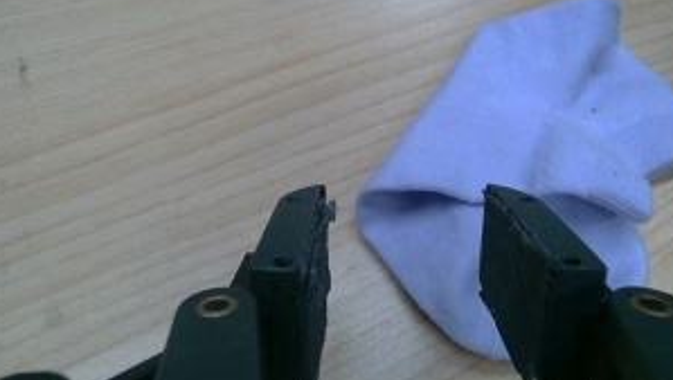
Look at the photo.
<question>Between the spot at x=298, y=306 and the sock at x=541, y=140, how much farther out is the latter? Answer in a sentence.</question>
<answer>The additional distance from the camera to the sock at x=541, y=140, beyond the spot at x=298, y=306, is 7.4 centimetres.</answer>
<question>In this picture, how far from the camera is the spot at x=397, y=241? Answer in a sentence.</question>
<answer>The spot at x=397, y=241 sits 14.4 centimetres from the camera.</answer>
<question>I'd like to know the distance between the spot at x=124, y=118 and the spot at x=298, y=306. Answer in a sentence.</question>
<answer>The 3D distance between the spot at x=124, y=118 and the spot at x=298, y=306 comes to 13.1 centimetres.</answer>
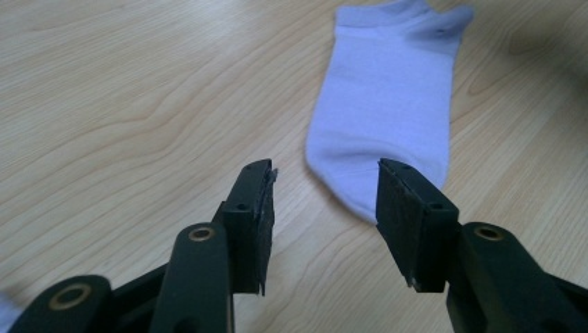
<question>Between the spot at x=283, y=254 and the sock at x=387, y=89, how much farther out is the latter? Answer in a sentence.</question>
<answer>The additional distance from the camera to the sock at x=387, y=89, beyond the spot at x=283, y=254, is 4.9 centimetres.</answer>
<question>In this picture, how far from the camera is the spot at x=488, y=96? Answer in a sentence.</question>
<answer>The spot at x=488, y=96 sits 19.9 centimetres from the camera.</answer>
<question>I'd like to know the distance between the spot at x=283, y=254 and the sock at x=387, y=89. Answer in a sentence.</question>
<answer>The 3D distance between the spot at x=283, y=254 and the sock at x=387, y=89 comes to 12.2 centimetres.</answer>
